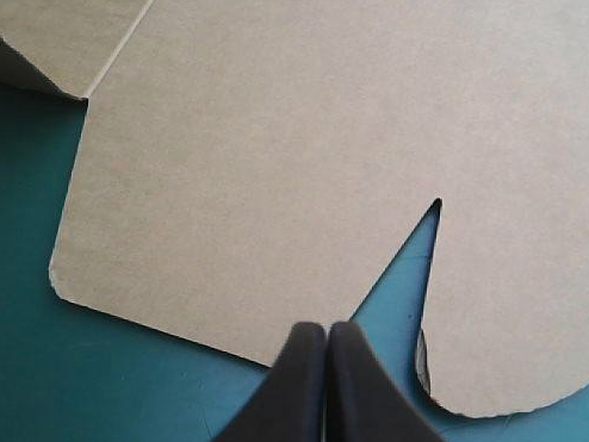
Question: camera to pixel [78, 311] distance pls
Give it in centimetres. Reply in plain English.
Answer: Seen from the camera, pixel [78, 311] lies at a depth of 24.9cm.

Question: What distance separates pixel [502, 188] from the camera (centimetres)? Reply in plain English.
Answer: Pixel [502, 188] is at a depth of 27.7cm.

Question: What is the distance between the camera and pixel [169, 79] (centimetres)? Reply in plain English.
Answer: From the lens, pixel [169, 79] is about 30.4cm away.

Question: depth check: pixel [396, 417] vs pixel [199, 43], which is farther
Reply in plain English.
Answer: Of pixel [396, 417] and pixel [199, 43], the one farther from the camera is pixel [199, 43].

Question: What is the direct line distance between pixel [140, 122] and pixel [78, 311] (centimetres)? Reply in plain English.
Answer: The vector from pixel [140, 122] to pixel [78, 311] has a length of 9.7cm.

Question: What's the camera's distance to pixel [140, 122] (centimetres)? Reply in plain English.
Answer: The distance from the camera to pixel [140, 122] is 29.1cm.

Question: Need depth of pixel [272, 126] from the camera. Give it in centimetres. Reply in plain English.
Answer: The estimated depth of pixel [272, 126] from the camera is 29.1cm.

